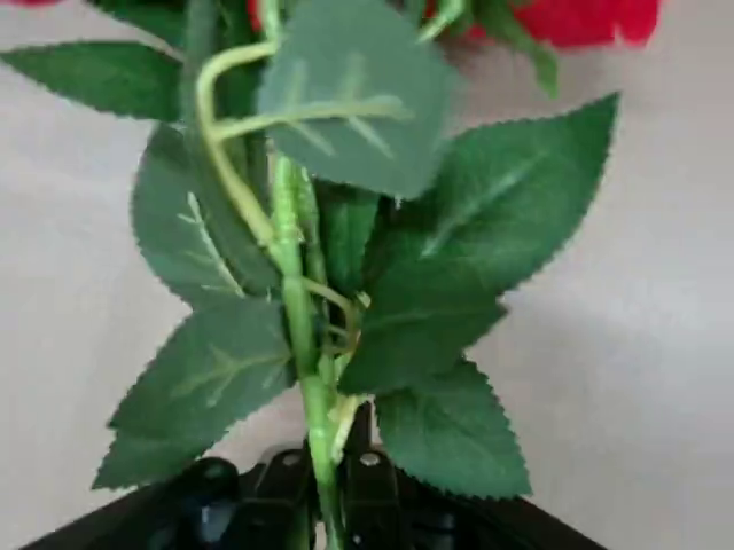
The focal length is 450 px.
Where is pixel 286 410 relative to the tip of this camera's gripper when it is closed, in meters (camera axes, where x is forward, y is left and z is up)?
(0.032, 0.027, -0.004)

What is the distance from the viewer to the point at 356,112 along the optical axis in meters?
0.072

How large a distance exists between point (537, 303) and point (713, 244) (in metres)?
0.082

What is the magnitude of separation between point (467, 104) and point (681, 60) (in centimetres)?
9.6

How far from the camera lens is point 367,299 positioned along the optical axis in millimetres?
101

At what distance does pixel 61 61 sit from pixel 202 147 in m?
0.082

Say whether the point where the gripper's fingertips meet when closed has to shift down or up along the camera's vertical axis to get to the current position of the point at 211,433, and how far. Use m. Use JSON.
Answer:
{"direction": "up", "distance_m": 0.022}

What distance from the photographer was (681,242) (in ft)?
0.630

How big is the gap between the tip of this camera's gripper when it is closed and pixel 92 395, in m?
0.112

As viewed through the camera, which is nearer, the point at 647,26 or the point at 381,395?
the point at 381,395

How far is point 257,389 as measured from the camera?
0.088m

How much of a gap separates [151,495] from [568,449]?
16.7cm

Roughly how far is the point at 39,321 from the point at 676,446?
0.914ft

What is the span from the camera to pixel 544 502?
192mm

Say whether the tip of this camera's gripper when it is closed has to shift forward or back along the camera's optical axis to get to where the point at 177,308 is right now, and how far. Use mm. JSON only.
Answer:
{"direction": "forward", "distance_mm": 30}

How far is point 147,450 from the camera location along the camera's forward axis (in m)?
0.076

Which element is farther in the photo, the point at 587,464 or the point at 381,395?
the point at 587,464

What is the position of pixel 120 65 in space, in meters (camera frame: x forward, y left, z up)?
(0.127, 0.072, 0.062)

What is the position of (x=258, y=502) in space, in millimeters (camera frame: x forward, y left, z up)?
(86, 21, -43)

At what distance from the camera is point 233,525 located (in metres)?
0.079

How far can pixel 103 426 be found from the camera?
7.32 inches

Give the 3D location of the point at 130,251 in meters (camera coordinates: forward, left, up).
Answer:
(0.185, 0.100, 0.013)

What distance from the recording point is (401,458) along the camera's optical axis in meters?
0.090

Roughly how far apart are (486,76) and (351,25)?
0.138 metres

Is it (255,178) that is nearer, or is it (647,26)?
(255,178)
